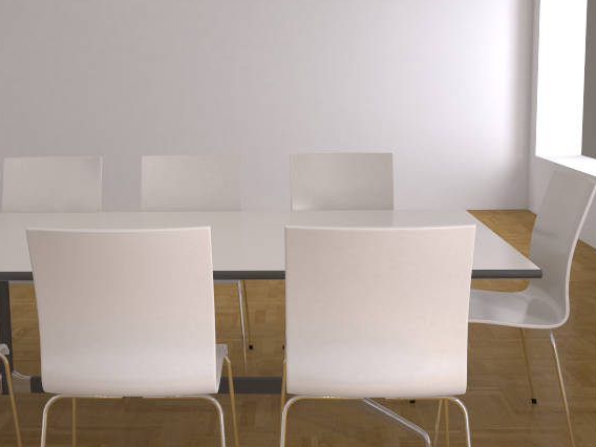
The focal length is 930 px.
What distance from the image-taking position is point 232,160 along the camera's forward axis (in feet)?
14.3

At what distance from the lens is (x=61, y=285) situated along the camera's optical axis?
2.39 meters

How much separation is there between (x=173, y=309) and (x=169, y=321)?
37 mm

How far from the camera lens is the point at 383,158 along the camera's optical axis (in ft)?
14.3

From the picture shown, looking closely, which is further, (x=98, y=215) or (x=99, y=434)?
(x=98, y=215)

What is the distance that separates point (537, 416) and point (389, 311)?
1.46 metres

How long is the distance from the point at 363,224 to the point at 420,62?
528 cm

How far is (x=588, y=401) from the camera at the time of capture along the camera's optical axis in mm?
3774

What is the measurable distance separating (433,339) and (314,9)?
6485mm

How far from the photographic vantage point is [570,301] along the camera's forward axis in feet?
17.6

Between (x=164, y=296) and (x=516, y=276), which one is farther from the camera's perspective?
(x=516, y=276)

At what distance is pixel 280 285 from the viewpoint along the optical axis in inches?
227

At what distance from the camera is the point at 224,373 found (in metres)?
4.09

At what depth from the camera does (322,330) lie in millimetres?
2442

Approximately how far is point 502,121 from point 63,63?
4109mm

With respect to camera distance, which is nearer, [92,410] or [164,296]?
[164,296]

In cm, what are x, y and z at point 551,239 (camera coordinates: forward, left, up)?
(344, -91, -6)

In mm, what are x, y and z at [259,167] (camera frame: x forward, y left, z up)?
(8757, 364, 529)

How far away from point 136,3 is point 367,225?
560 cm

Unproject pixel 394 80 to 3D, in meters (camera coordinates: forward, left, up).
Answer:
(8.64, -0.88, 1.32)

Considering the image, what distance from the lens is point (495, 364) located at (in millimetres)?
4232

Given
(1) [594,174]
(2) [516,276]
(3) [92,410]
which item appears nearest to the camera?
(2) [516,276]

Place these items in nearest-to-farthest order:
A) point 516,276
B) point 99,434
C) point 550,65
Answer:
point 516,276 → point 99,434 → point 550,65
